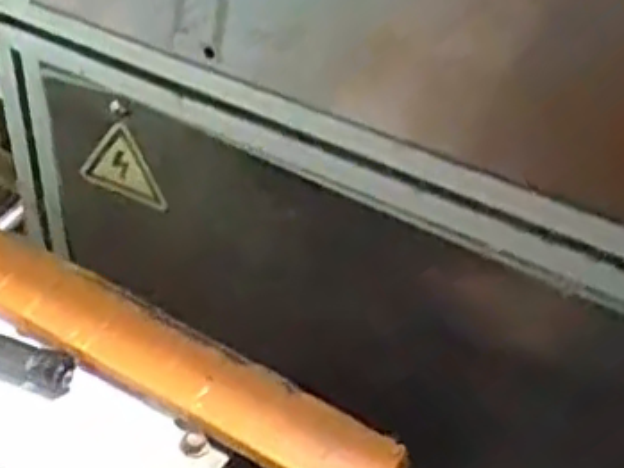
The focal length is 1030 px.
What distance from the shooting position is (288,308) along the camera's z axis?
50.3 cm

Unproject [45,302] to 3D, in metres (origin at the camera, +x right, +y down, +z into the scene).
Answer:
(-0.111, 0.029, 0.420)

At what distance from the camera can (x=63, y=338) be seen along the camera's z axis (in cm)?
41.1

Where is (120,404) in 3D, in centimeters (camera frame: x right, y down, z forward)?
(-7.6, 6.8, 40.6)

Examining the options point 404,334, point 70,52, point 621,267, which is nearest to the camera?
point 621,267

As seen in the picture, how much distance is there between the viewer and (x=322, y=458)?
0.377m

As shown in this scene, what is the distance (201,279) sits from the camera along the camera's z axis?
52.0cm

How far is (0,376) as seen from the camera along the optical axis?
16.17 inches

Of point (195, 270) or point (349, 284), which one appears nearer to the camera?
point (349, 284)

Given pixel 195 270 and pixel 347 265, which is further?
pixel 195 270

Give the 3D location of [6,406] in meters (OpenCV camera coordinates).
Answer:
(-0.123, 0.070, 0.402)

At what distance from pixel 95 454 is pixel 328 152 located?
149 mm

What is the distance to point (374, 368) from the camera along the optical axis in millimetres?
519

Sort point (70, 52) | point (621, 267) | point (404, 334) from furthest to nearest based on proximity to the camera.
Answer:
point (404, 334) → point (70, 52) → point (621, 267)

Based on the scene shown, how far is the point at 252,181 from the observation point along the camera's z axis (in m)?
0.452

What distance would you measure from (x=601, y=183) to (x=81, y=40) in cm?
24.0

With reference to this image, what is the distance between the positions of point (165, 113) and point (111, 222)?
9.2 cm

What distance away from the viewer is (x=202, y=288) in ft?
1.719

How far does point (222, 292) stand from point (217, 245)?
34mm

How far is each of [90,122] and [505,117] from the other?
19.6cm

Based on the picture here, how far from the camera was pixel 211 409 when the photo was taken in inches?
15.32

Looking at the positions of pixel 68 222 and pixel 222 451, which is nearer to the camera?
pixel 222 451

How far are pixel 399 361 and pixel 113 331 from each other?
156mm
